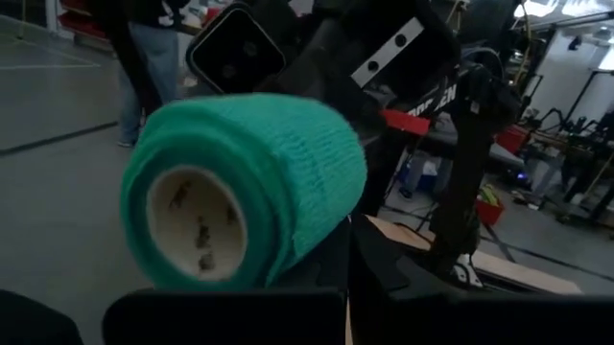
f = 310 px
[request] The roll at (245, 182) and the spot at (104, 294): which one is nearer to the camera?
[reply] The roll at (245, 182)
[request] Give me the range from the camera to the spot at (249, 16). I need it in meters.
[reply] 0.18 meters
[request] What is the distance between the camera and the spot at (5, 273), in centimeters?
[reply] 125 centimeters
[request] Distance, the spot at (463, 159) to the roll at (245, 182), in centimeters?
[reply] 53 centimeters
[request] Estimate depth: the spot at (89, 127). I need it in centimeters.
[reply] 255 centimeters
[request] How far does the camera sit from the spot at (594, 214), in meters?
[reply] 3.78 meters
